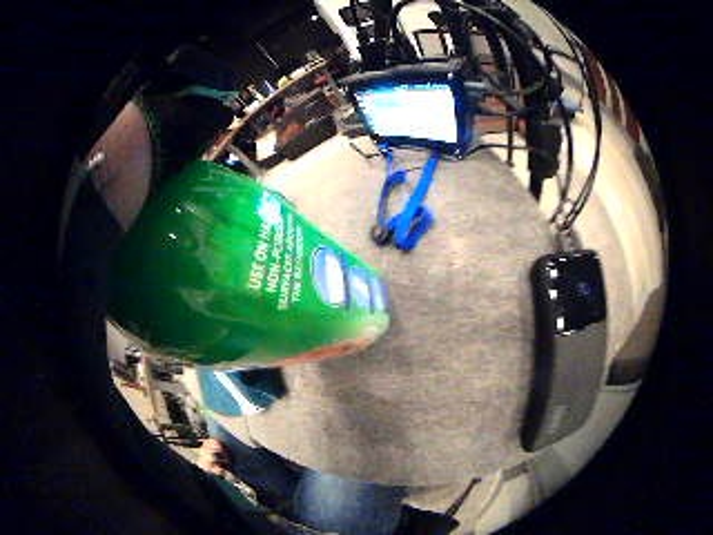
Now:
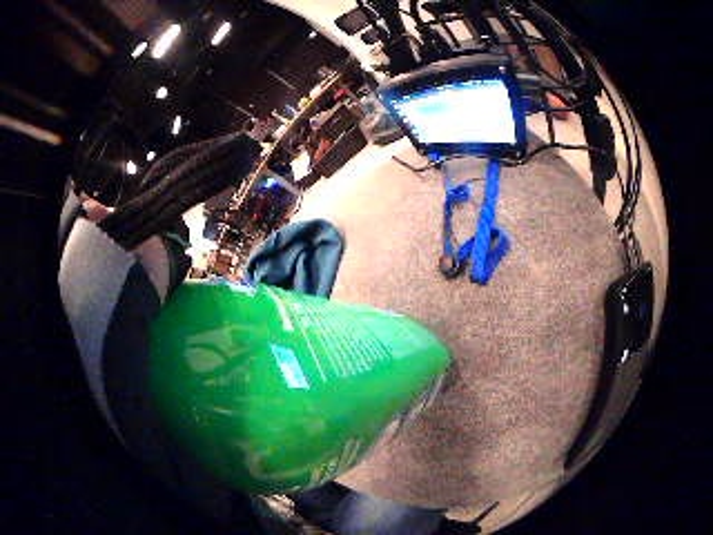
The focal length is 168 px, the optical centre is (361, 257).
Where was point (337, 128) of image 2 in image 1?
[310, 113]
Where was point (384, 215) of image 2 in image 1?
[332, 192]
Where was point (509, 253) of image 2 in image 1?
[432, 227]
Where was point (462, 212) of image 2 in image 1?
[396, 193]
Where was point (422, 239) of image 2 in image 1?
[360, 214]
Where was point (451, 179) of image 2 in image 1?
[394, 166]
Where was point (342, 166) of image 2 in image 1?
[307, 151]
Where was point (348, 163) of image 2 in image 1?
[314, 149]
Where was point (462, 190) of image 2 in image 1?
[399, 174]
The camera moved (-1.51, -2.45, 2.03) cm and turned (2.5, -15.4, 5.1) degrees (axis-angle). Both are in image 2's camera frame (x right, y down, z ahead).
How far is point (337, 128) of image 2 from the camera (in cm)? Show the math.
Match in image 1: (310, 113)
Lens distortion: too large to triangulate
Estimated depth ≈ 128.4 cm
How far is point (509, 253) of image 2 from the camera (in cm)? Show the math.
Match in image 1: (432, 227)
Lens distortion: too large to triangulate
Estimated depth ≈ 10.1 cm
